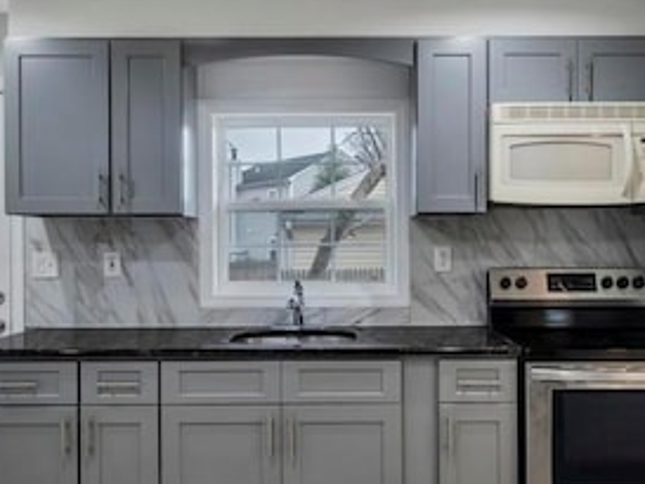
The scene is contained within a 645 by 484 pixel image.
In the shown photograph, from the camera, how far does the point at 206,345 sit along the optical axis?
2.75 metres

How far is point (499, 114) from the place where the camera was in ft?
9.47

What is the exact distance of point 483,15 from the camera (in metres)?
2.98

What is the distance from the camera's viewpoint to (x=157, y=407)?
2.68 metres

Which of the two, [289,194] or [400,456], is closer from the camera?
[400,456]

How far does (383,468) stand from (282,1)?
2.04 meters

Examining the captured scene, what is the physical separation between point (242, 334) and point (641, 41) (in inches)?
86.9

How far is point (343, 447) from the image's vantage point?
8.77ft

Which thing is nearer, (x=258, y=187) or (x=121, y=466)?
(x=121, y=466)

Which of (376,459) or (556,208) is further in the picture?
(556,208)

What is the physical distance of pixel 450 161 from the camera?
2938mm

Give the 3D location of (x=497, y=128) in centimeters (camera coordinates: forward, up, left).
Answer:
(289, 49, -76)

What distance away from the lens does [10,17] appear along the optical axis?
3.00 m

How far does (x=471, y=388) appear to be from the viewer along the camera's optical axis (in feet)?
8.69

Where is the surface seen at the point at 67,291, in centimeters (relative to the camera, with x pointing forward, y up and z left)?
(329, -24, 122)

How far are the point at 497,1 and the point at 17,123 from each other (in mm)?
2171

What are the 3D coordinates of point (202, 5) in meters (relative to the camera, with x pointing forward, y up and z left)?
(3.00, 1.05, 0.53)

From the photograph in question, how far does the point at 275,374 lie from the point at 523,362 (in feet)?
3.21

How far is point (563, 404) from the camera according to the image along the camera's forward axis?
2.57m

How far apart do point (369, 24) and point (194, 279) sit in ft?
4.74

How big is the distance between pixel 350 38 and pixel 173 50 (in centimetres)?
78
